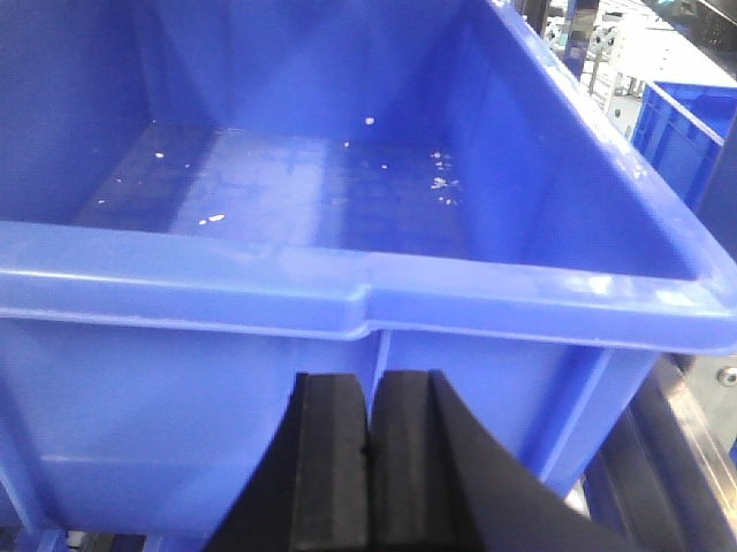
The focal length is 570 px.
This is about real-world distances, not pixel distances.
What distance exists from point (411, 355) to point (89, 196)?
1.263 ft

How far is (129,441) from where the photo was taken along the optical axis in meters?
0.21

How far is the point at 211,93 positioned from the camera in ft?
1.95

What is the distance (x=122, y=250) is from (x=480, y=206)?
0.33m

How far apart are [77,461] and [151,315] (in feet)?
0.34

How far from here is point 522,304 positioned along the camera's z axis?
0.513ft

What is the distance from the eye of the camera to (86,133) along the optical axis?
1.517 feet

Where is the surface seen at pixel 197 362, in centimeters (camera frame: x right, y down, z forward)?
(-5.3, 3.3, 18.0)

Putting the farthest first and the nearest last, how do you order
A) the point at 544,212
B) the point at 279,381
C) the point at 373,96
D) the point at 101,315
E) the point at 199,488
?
the point at 373,96, the point at 544,212, the point at 199,488, the point at 279,381, the point at 101,315

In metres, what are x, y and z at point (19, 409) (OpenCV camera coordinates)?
(-0.119, 0.052, 0.197)

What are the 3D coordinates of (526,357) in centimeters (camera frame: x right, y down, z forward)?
(5.1, 3.3, 18.6)

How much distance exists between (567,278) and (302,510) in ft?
0.38

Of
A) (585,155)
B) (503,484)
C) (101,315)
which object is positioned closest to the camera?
(503,484)

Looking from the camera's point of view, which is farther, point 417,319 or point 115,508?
point 115,508

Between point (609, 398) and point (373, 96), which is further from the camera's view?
point (373, 96)

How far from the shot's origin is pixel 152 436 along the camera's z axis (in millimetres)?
206

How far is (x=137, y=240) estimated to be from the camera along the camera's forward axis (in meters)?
0.16

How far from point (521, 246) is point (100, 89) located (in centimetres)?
37.3

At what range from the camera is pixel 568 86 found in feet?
1.01

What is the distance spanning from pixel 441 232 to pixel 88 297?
1.200 feet

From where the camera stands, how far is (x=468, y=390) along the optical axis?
0.20 metres

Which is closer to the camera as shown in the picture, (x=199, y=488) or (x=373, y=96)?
(x=199, y=488)

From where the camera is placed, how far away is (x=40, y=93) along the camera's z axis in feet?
1.29
